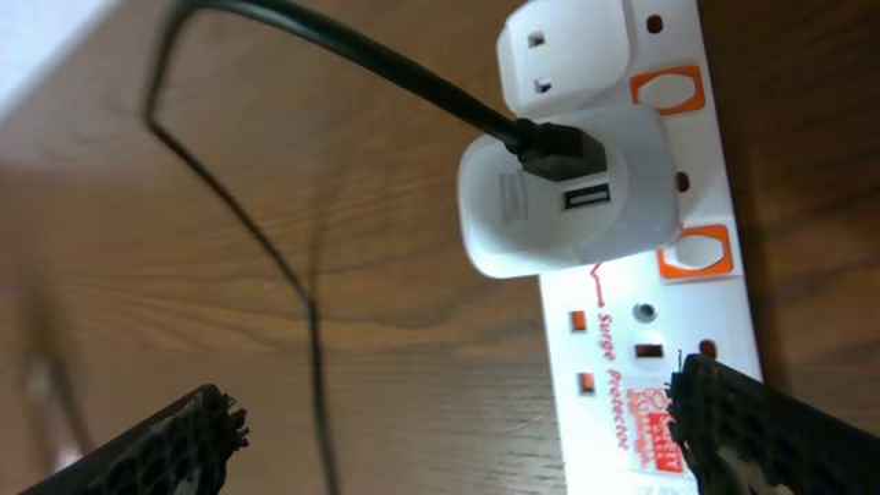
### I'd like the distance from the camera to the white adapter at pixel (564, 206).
I'd say 5.2 inches.

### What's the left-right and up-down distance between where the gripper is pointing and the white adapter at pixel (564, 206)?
That's 1.5 inches right and 1.0 inches up.

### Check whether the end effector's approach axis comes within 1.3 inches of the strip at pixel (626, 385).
No.

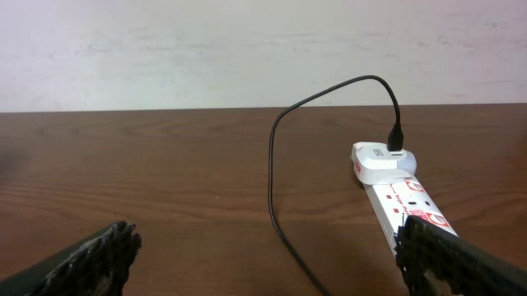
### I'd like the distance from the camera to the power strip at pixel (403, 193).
I'd say 12.0 inches.

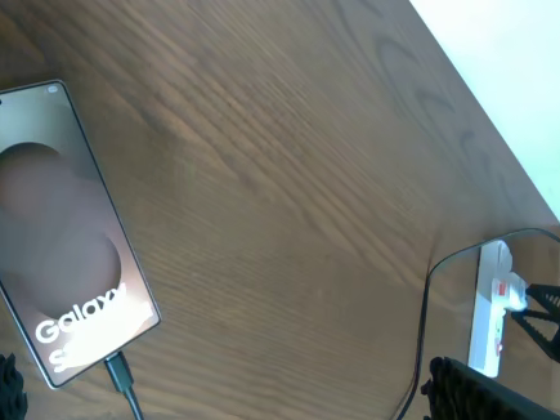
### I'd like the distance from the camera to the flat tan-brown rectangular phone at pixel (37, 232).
I'd say 9.4 inches.

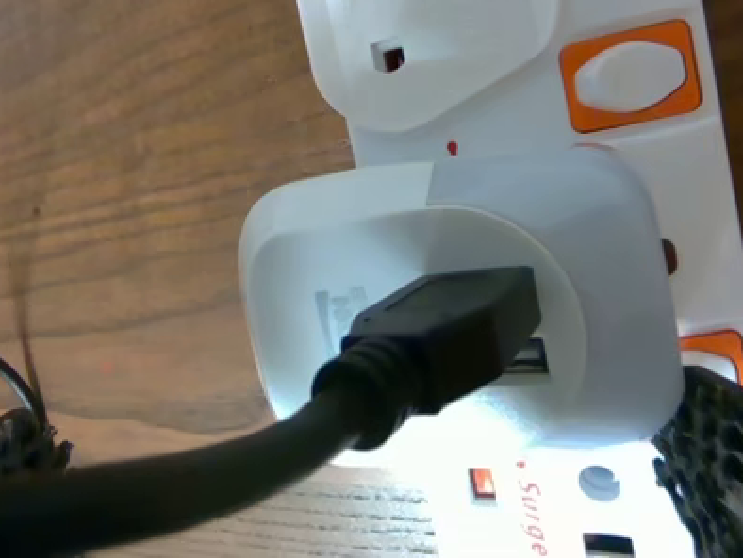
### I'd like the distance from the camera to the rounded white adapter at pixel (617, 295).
I'd say 3.2 inches.

